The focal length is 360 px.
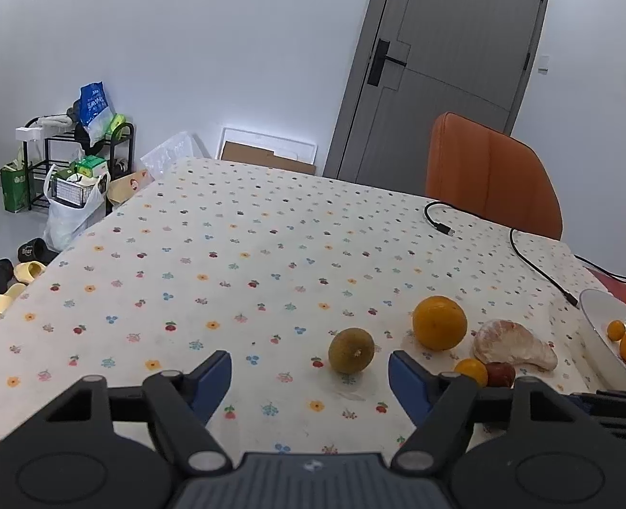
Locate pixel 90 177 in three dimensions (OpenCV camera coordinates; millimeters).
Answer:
(-963, -346, 1299)

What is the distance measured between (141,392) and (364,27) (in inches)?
67.30

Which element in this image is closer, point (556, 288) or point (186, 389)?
point (186, 389)

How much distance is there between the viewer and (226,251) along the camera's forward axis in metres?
0.284

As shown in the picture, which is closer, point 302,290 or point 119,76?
point 302,290

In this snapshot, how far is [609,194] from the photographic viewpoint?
92.1 centimetres

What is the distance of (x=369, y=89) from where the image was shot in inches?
60.11

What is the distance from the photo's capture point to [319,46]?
144.2cm

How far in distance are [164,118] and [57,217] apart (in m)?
0.710

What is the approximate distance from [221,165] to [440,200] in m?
0.360

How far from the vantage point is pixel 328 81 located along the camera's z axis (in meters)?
1.526

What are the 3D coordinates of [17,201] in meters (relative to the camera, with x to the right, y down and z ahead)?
(-1.614, -0.315, 1.433)

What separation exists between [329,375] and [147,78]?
1.786m

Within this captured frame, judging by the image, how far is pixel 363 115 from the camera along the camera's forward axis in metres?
1.589

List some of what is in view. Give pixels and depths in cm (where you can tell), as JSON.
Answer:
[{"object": "peeled pomelo segment", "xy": [513, 346], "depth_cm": 23.6}, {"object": "brown-green round fruit", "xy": [350, 351], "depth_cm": 18.9}, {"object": "black cable", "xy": [521, 255]}, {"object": "orange chair", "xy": [493, 178], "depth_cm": 71.9}, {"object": "white plate", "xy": [602, 351], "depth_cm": 22.6}, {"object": "rack", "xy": [110, 142], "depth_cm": 140.9}]

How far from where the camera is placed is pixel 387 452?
0.156m

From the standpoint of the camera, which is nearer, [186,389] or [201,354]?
[186,389]

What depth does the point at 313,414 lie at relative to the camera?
0.169 metres
